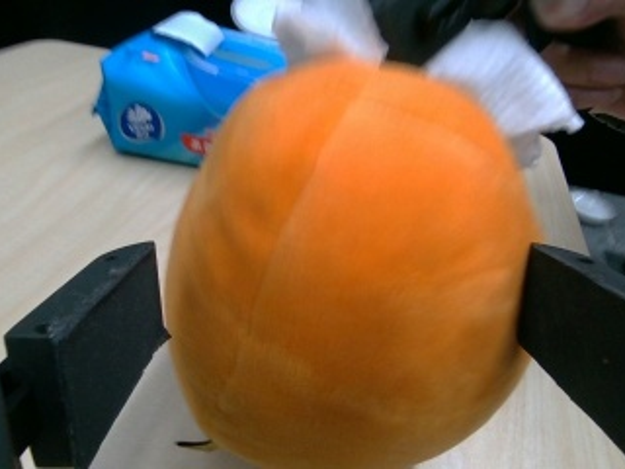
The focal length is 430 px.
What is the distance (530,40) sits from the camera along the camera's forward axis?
0.504ft

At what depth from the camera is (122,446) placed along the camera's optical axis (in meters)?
0.156

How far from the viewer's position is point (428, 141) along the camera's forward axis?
0.079m

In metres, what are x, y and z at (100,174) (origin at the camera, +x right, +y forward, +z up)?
(-0.149, 0.293, 0.042)

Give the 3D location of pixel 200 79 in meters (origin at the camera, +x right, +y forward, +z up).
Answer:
(-0.075, 0.280, 0.104)

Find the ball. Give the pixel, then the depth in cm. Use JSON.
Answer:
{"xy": [352, 264], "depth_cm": 7.5}

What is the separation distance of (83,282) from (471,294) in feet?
0.239

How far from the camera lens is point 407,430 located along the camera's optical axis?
85 mm

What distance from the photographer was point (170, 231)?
0.831ft

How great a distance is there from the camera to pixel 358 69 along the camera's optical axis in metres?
0.100

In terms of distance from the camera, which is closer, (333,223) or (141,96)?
(333,223)

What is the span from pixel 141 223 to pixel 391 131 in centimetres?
21.5

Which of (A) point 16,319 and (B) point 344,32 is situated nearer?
(B) point 344,32

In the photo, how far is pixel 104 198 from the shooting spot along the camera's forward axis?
0.895 feet

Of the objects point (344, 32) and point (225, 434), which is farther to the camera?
point (344, 32)

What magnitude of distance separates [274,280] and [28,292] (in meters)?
0.191

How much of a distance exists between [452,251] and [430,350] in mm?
19

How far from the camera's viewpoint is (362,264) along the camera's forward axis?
7.5 cm
